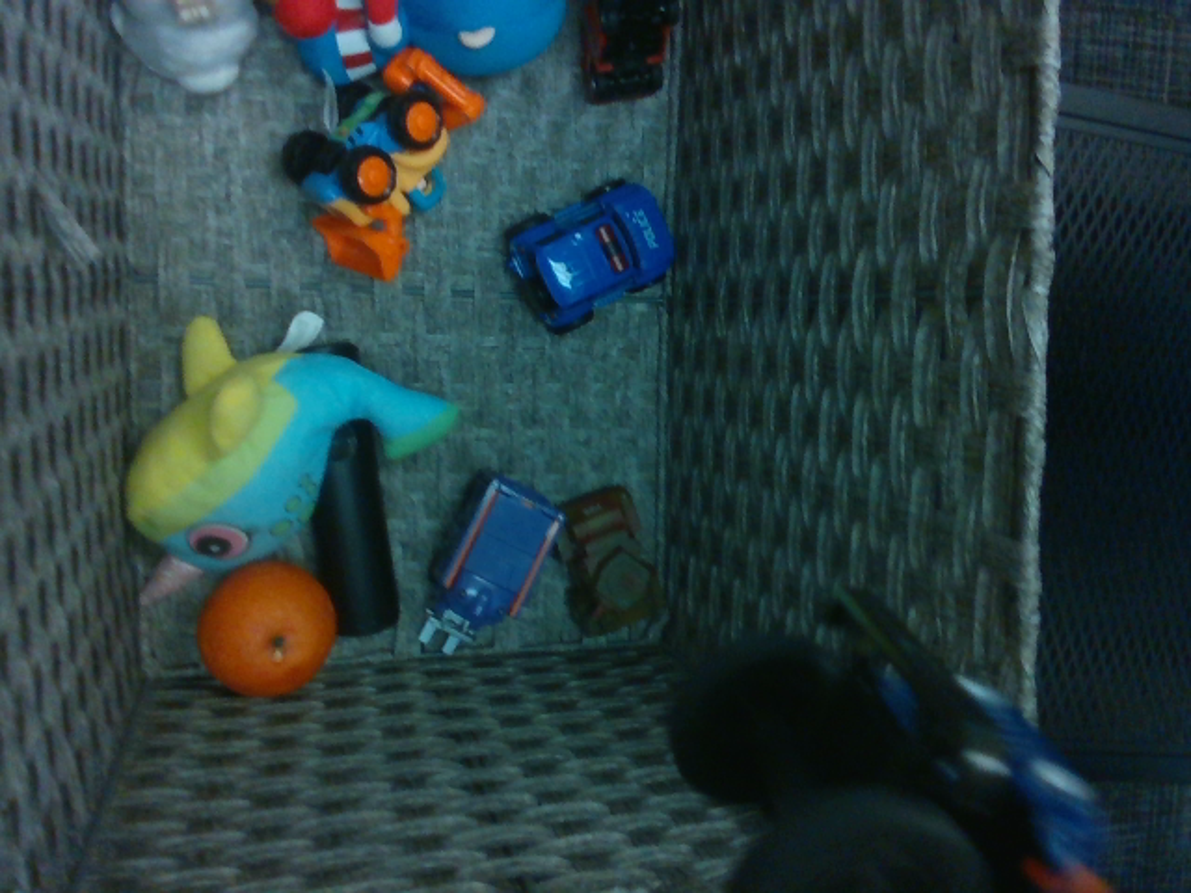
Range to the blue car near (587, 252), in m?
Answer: Somewhere near 0.60 m.
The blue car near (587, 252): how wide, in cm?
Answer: Best guess: 6 cm.
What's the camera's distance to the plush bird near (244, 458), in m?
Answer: About 0.54 m.
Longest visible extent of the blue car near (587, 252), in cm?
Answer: 8 cm.
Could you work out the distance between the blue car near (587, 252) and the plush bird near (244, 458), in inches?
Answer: About 8 in.
